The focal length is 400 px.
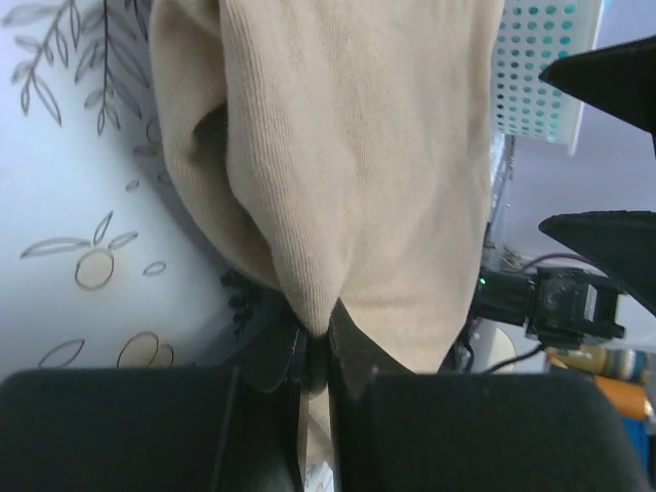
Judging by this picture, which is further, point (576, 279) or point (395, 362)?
point (576, 279)

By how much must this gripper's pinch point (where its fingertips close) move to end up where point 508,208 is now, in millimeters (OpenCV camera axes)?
(357, -95, 603)

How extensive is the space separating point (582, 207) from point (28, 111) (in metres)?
0.796

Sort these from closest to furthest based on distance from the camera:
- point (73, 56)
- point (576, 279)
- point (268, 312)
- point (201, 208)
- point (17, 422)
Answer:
point (17, 422) → point (73, 56) → point (201, 208) → point (268, 312) → point (576, 279)

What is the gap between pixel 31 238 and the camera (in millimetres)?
71

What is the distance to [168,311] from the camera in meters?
0.100

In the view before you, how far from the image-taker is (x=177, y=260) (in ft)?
0.328

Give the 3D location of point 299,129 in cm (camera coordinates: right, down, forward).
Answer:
(-0.5, -2.9, 9.5)

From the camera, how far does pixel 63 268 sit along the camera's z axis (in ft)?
0.250

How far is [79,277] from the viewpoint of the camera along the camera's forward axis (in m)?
0.079

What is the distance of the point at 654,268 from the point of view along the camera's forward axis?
15.8 cm

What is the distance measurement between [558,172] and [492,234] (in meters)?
0.165

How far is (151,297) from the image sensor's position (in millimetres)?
95

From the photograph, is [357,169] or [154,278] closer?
[154,278]

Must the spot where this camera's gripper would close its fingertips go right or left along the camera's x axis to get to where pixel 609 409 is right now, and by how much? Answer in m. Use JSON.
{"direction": "right", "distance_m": 0.024}

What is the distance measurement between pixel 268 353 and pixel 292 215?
3.2 cm

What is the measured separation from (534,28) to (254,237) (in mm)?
336

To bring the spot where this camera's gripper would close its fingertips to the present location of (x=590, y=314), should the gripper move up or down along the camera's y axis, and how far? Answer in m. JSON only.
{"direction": "down", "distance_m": 0.050}

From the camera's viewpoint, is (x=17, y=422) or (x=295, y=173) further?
(x=295, y=173)

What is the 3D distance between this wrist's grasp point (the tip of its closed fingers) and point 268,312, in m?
0.021

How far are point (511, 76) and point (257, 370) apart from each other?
1.262ft

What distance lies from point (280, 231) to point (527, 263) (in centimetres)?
84.9

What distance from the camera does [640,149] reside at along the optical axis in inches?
22.67

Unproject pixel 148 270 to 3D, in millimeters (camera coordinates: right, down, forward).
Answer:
(-40, 5, 93)

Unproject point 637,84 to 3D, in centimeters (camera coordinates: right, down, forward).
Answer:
(15.5, -8.1, 19.4)

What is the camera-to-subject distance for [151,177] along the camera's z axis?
90 millimetres

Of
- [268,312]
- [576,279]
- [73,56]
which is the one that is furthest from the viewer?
[576,279]
